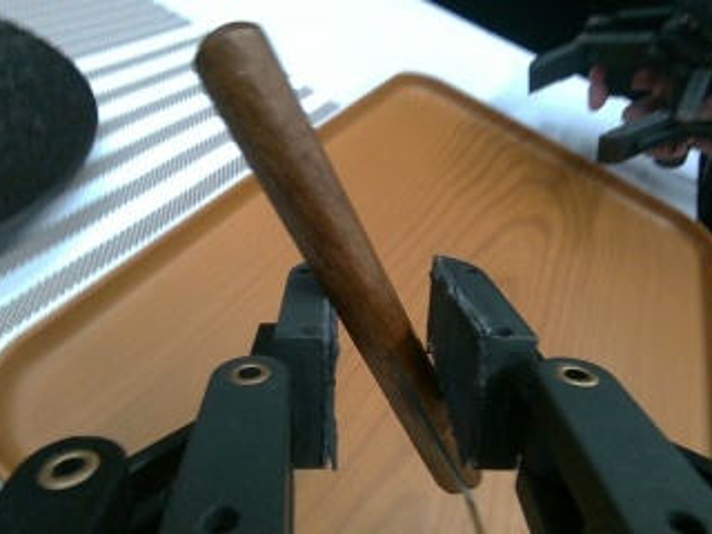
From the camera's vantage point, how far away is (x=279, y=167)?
0.074 m

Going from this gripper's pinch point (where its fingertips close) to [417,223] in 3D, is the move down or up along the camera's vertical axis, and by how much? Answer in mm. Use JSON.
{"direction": "up", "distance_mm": 33}

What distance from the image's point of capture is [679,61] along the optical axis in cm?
31.8

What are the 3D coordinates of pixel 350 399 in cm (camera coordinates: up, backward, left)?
(-5.3, -19.4, 0.2)

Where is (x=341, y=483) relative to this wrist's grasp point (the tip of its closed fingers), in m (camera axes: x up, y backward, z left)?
(-0.070, -0.057, 0.011)

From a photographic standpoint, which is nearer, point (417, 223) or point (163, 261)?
point (163, 261)

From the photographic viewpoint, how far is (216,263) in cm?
21.8

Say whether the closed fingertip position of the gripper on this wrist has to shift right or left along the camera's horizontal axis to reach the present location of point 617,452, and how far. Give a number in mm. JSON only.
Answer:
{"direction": "right", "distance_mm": 24}

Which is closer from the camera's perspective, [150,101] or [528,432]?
[528,432]

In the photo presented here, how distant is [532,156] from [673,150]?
0.101m

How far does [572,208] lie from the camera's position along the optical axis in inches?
13.53

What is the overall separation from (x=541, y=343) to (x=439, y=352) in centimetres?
16.9

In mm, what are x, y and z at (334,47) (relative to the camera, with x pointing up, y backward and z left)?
(188, -412, 19)

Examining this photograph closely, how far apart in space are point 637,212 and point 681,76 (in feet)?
0.324

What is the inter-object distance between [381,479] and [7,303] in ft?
0.512

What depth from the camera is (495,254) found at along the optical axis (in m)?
0.283

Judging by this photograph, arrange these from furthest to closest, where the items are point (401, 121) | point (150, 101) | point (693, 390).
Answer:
point (401, 121) > point (150, 101) > point (693, 390)

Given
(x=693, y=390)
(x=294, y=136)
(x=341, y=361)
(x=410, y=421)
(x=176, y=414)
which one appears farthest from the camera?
(x=693, y=390)

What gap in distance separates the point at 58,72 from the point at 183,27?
141 mm

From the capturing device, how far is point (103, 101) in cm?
27.5

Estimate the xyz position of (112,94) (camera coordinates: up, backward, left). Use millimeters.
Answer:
(103, -282, 145)

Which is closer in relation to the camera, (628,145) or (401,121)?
(628,145)

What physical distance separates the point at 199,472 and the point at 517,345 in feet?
0.160

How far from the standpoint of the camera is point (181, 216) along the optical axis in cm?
23.4

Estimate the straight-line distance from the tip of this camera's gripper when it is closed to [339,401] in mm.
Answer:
91

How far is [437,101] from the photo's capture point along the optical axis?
0.394 metres

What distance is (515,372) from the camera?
0.249ft
